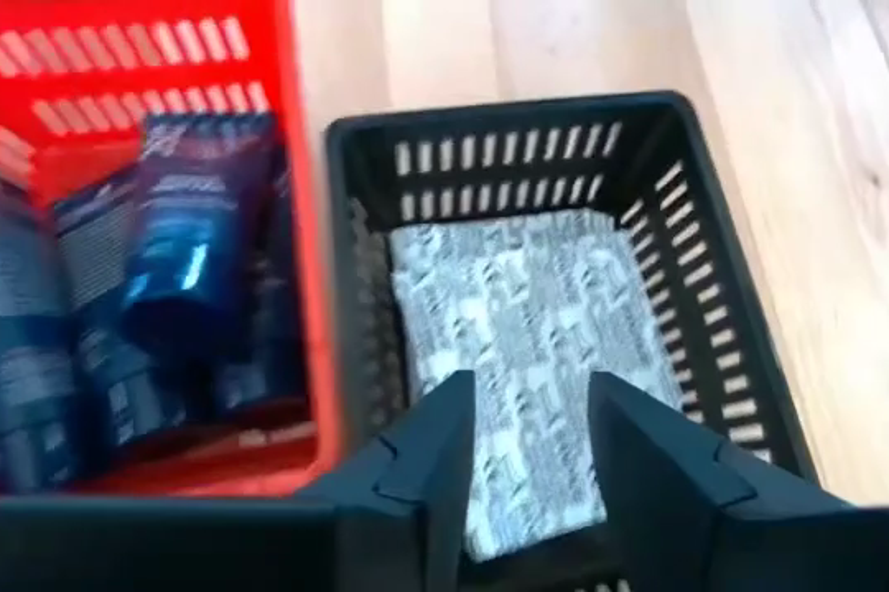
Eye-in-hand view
Before grasping the red basket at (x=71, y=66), what lateral and vertical alignment move is needed (inches)? Answer in a sentence. -> Lining up the fingers on the red basket means moving them 5.6 inches to the left and 2.7 inches up.
Along the approach direction, how far must the gripper still advance to reach the red basket (inches)? Answer in a sentence. -> Along the tool axis, the red basket sits beyond the tool tip by 3.5 inches.
